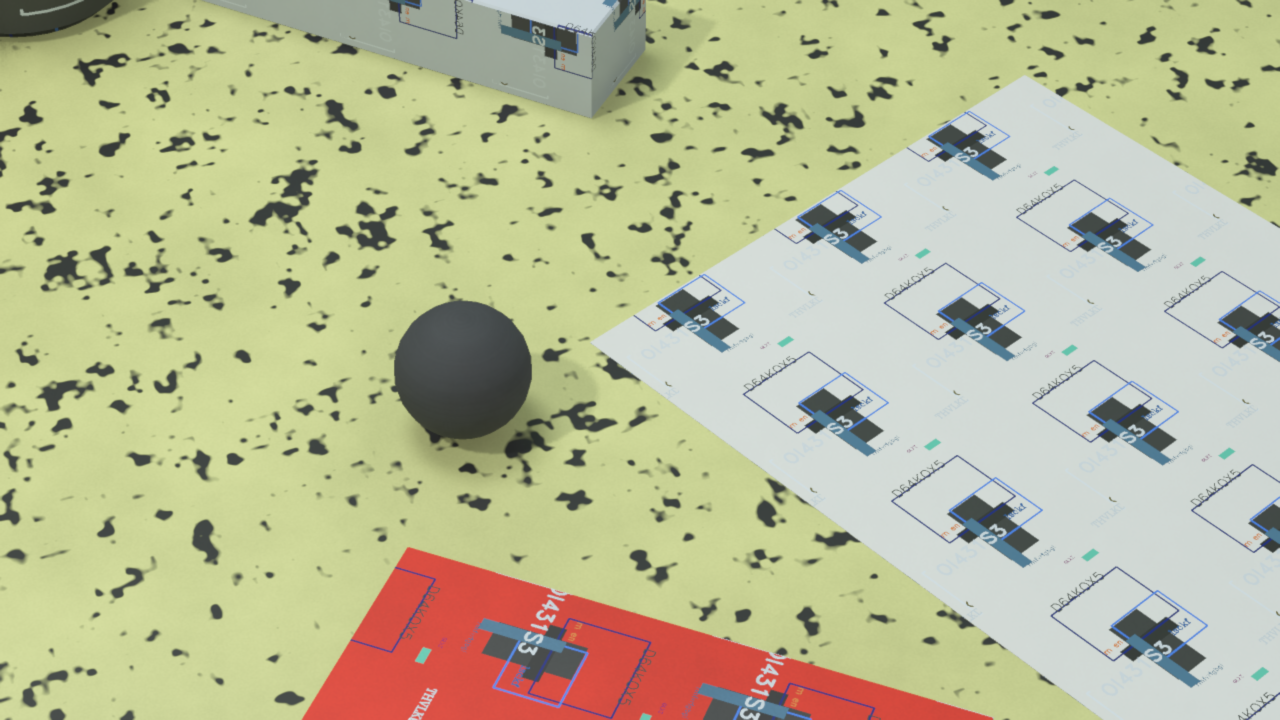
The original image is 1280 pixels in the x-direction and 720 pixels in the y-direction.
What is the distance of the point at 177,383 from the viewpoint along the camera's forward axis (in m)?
0.995

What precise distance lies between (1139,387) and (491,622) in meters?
0.236

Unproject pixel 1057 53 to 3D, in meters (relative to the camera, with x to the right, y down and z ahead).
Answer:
(0.150, -0.110, 1.128)

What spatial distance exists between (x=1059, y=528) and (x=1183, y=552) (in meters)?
0.038

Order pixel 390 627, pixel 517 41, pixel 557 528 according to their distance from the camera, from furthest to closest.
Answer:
pixel 517 41
pixel 557 528
pixel 390 627

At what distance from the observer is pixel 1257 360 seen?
3.307 ft

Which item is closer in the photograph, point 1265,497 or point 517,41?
point 1265,497

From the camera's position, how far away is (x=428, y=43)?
3.635ft

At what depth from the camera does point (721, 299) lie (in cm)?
102.7

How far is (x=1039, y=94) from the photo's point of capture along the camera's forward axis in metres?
1.110

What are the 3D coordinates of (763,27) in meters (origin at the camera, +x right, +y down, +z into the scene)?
(0.045, -0.121, 1.138)

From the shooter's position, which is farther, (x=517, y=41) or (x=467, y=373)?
(x=517, y=41)

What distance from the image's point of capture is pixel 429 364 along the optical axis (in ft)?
3.118

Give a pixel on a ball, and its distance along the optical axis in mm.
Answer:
(463, 369), 948 mm

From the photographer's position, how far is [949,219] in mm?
1058

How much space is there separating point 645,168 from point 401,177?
0.084m

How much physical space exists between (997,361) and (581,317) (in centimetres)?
13.5

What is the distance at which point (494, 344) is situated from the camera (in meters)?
0.953
